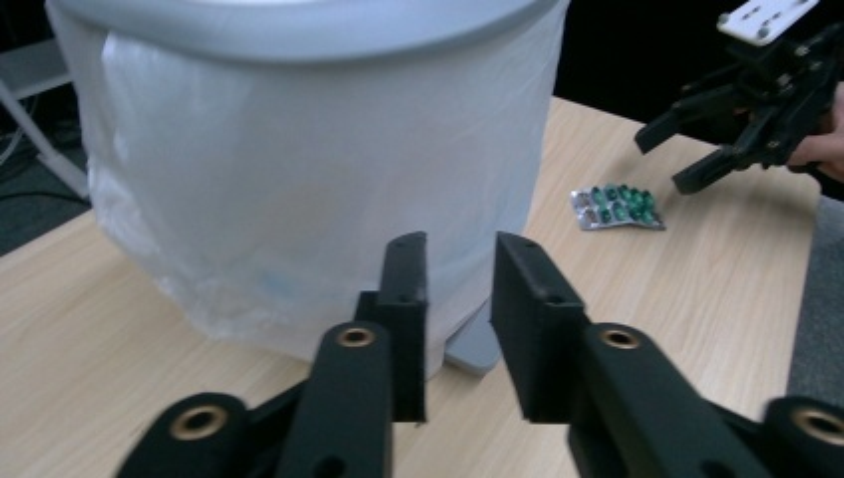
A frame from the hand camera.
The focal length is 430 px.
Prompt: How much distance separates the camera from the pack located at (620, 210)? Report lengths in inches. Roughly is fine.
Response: 16 in

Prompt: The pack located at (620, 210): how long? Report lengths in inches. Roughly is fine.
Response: 3 in

